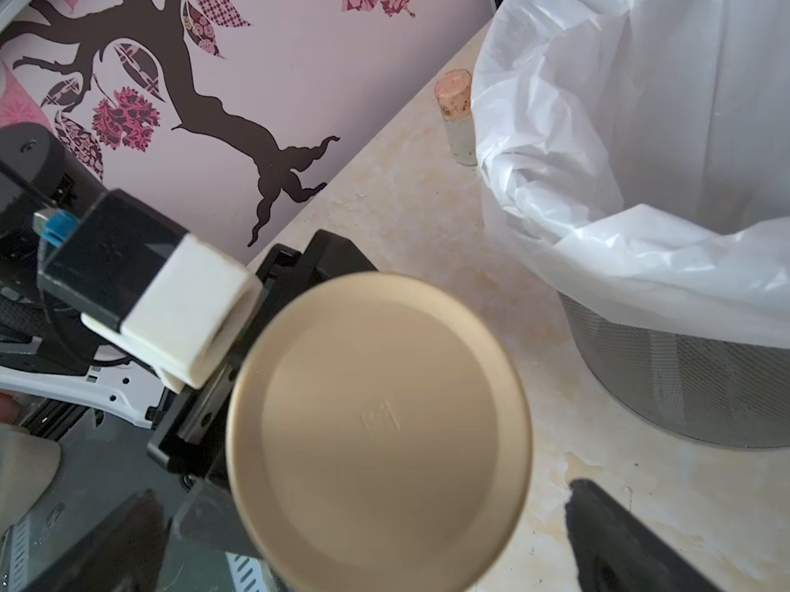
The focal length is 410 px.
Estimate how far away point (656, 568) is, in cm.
6.8
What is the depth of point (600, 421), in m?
0.376
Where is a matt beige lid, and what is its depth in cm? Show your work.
Pixel: (382, 424)
Opposite edges: (233, 491), (524, 399)
Size in pixels = sqrt((524 - 233)^2 + (491 - 399)^2) = 305 px
True size ≈ 7.7 cm
Depth = focal length * true size / size in pixels = 410 * 7.7 / 305 = 10.4 cm
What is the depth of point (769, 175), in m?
0.292
